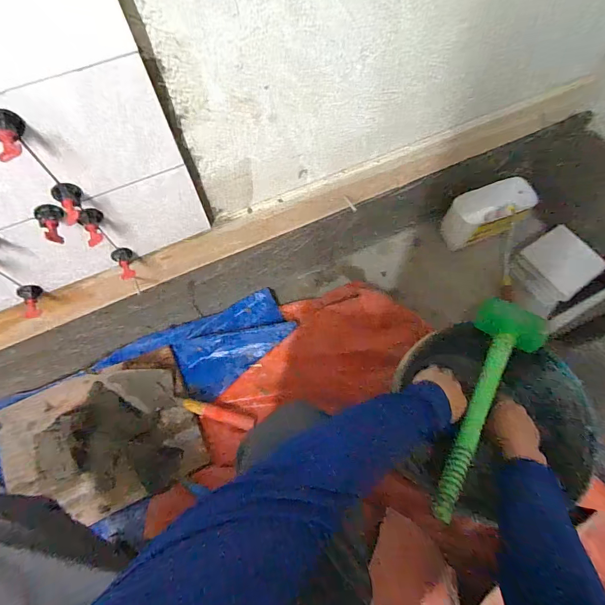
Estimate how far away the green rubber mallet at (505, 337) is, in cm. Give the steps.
Edge pixels: (540, 317), (435, 517)
Real size: about 34.1 cm
Size in the image = sqrt((540 - 435)^2 + (517 - 317)^2) = 226 px
Focal length: about 360 px
Distance = focal length * real size / size in the image = 360 * 34.1 / 226 = 54.3 cm
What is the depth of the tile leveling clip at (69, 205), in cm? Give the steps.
Edge pixels: (55, 184), (76, 223)
Real size: about 5.4 cm
Size in the image = sqrt((76 - 55)^2 + (223 - 184)^2) = 44 px
Distance = focal length * real size / size in the image = 360 * 5.4 / 44 = 44.2 cm
